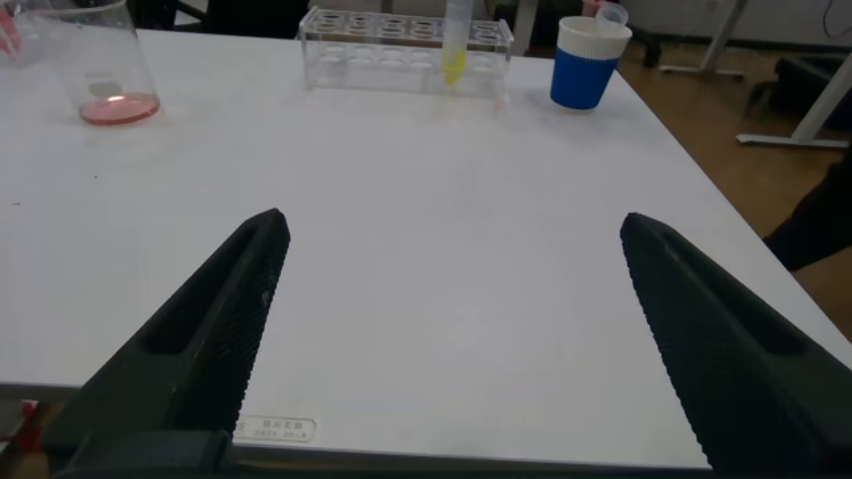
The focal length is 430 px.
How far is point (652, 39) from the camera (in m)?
2.711
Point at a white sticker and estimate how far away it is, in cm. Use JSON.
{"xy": [288, 430], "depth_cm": 22.1}
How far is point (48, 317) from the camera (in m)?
0.261
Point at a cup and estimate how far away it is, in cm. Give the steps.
Position in the image: (593, 45)
Endpoints: (557, 56), (612, 71)
Apparent size = √((612 - 557)² + (71 - 56)²) = 57 px
Physical size ≈ 6.4 cm
Depth = focal length · physical size / apparent size = 430 · 6.4 / 57 = 48.3 cm
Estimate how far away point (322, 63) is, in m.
0.508
